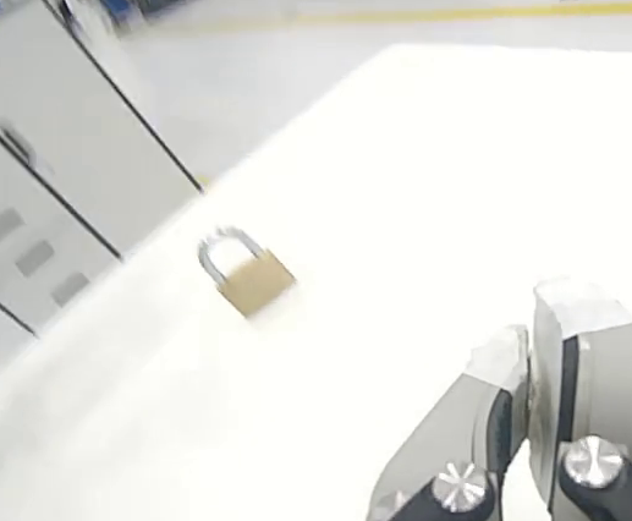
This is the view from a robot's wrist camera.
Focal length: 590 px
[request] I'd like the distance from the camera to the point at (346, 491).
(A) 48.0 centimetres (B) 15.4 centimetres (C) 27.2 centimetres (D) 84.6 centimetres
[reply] C
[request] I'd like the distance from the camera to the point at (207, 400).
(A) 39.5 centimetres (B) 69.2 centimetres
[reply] A
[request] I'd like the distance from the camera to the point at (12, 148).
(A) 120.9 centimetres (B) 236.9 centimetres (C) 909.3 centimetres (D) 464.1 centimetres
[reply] B
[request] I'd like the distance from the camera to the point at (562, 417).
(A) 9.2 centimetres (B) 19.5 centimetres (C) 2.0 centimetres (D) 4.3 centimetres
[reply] A
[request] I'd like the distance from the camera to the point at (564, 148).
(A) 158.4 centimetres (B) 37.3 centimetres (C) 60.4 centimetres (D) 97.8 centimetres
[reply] B
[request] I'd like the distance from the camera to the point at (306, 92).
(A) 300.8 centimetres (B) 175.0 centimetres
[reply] A
